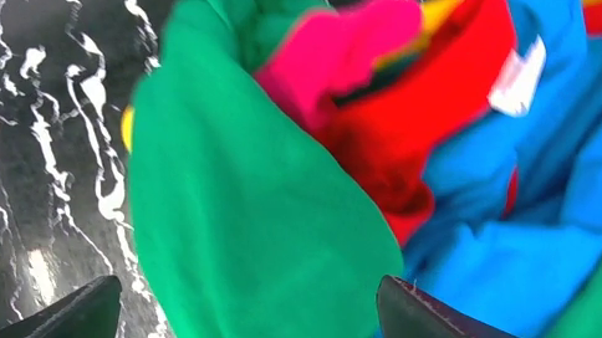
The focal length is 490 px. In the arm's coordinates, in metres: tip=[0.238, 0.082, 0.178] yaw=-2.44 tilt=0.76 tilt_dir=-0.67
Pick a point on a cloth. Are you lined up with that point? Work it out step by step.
Cloth: at (265, 249)
Going straight down, the gripper lands at: (272, 256)
Offset right in the picture ≈ -0.003 m
Offset up in the picture ≈ 0.003 m
Picture right, in the arm's axes = (cos(yaw), sin(yaw)) = (cos(-2.44), sin(-2.44)) = (-0.764, -0.645)
Picture up, in the arm's axes = (-sin(yaw), cos(yaw)) = (0.645, -0.764)
Move = offset right × picture right + offset up × picture up = -0.003 × (-0.764, -0.645) + 0.003 × (0.645, -0.764) = (0.004, 0.000) m
Target = tip + move = (0.238, 0.082) + (0.004, 0.000) = (0.242, 0.082) m
Length of the move = √(0.004² + 0.000²) = 0.004 m
Lined up (within 0.02 m)? 0.004 < 0.02, so yes
